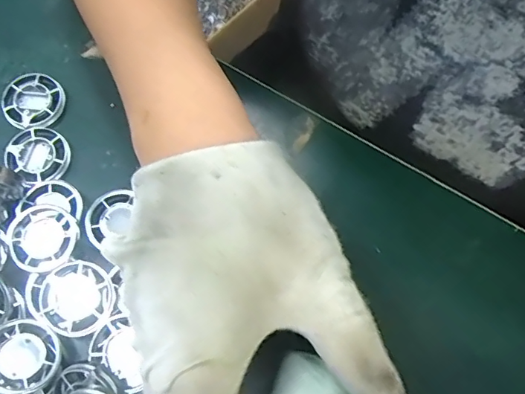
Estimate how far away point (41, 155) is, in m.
0.305
